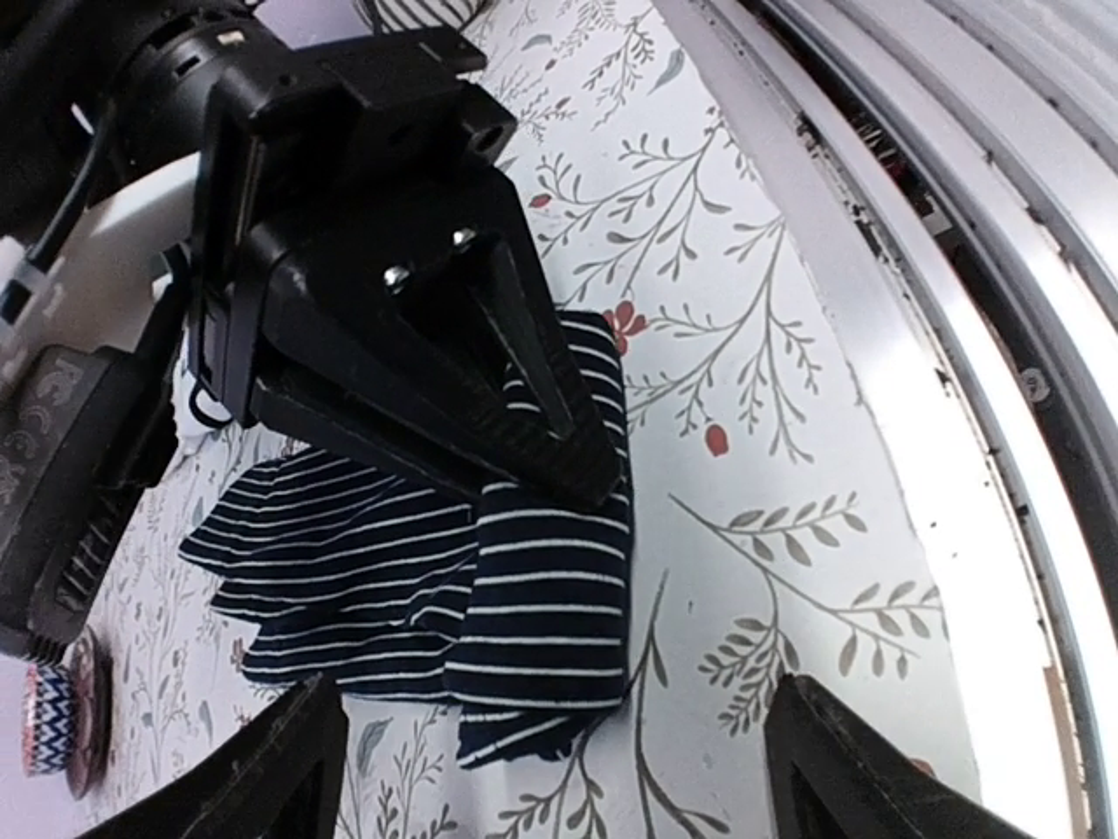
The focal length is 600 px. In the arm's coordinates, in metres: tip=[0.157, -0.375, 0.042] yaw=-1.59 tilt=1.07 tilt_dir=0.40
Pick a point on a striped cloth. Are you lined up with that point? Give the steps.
Striped cloth: pixel (486, 607)
Where the gripper would land if lowered straight down: (659, 707)
Error right in the picture ≈ -0.024 m
Error up in the picture ≈ 0.023 m
Picture right, in the arm's axes = (cos(yaw), sin(yaw)) = (cos(-1.59), sin(-1.59)) = (-0.019, -1.000)
Picture up, in the arm's axes = (-sin(yaw), cos(yaw)) = (1.000, -0.019)
Move = error right × picture right + error up × picture up = -0.024 × (-0.019, -1.000) + 0.023 × (1.000, -0.019) = (0.023, 0.024) m
Target = tip + move = (0.157, -0.375) + (0.023, 0.024) = (0.180, -0.351) m
Distance to move = √(0.023² + 0.024²) = 0.033 m
Lined up (within 0.02 m)? 0.033 ≥ 0.02, so no
